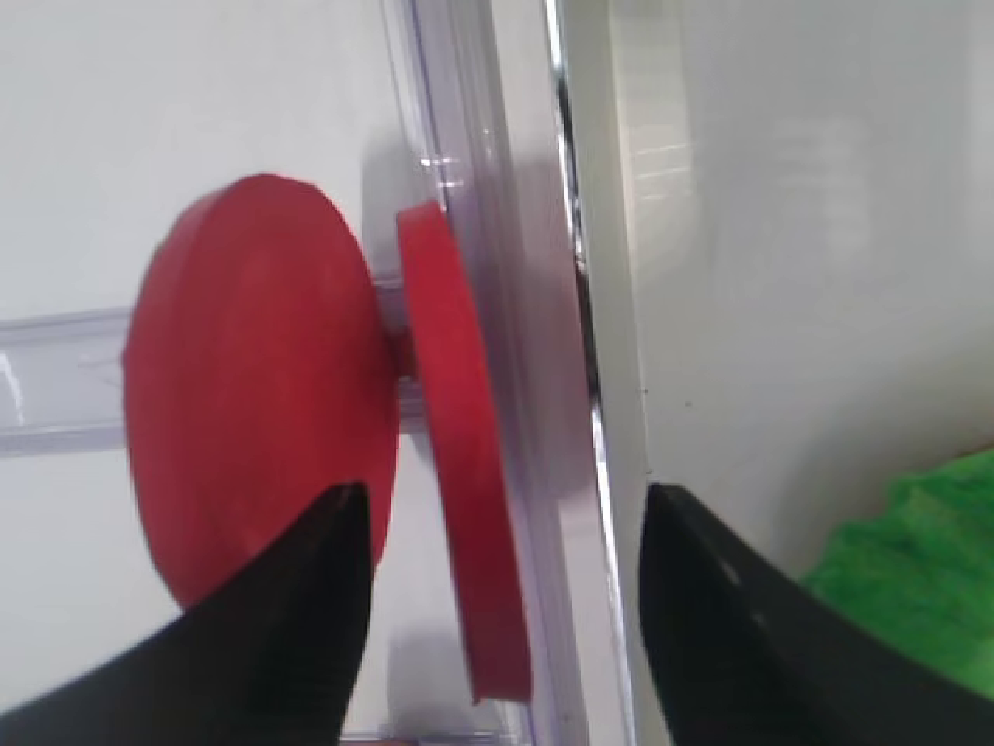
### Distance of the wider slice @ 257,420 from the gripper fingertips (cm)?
4.1 cm

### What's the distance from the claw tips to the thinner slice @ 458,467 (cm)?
2.8 cm

